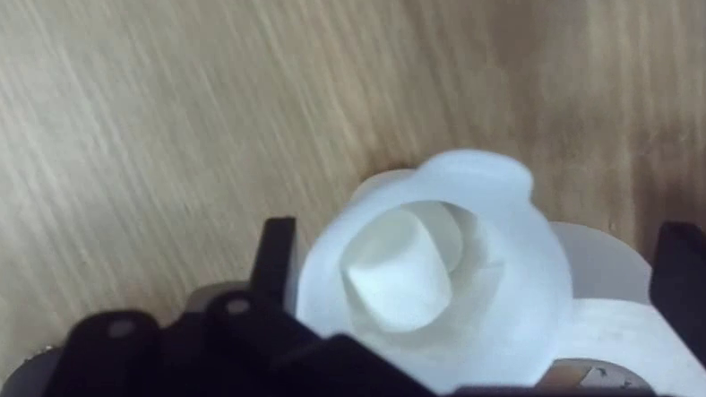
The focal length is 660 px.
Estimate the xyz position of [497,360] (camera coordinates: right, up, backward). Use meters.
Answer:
(0.044, -0.050, -0.204)

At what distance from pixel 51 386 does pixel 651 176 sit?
22.7 cm

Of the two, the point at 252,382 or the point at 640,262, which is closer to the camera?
the point at 252,382

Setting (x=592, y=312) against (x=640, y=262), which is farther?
(x=640, y=262)

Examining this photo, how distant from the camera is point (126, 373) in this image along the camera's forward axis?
9.8 cm

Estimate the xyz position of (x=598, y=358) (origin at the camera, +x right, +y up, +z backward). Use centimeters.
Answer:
(8.7, -5.6, -23.5)

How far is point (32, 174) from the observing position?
239 millimetres

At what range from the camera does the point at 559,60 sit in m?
0.228

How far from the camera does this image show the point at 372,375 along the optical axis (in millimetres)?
91

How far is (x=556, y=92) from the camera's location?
234 mm

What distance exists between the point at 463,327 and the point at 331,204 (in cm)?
7.1

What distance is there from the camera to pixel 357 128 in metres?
0.237

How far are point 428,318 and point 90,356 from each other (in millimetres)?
128

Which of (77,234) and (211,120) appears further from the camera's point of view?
(77,234)

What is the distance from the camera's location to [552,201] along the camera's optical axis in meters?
0.257

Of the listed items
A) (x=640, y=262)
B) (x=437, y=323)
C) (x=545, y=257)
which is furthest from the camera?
(x=640, y=262)

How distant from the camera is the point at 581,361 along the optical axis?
0.790 ft

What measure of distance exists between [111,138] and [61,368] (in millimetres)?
149

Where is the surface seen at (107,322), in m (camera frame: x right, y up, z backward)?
(-0.039, -0.020, -0.107)

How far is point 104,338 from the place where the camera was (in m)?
0.105

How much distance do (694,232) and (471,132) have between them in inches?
4.08

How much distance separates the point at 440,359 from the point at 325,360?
0.416ft

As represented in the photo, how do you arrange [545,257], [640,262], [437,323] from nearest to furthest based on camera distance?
[545,257]
[437,323]
[640,262]
